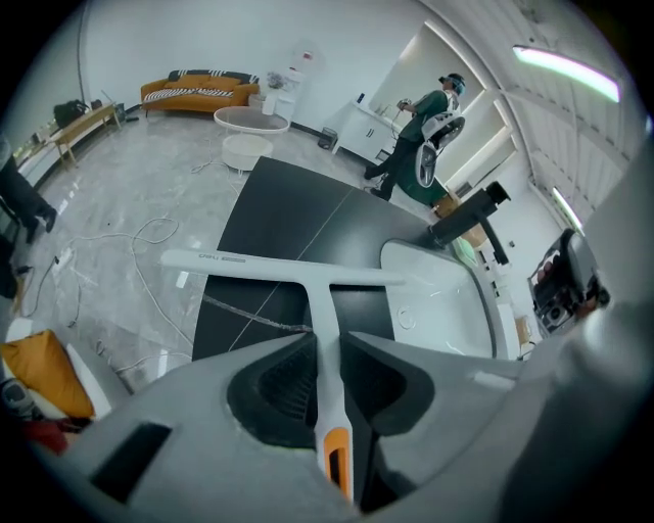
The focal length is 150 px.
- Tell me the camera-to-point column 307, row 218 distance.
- 0.20 m.
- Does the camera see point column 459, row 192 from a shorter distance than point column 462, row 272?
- Nope.
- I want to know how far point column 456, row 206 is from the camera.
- 2.53 m.
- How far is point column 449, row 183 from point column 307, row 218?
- 4.59 m.
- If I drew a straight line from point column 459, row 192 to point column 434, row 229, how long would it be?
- 4.73 m.
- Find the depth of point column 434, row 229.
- 0.32 m.
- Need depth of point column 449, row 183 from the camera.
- 3.08 m.
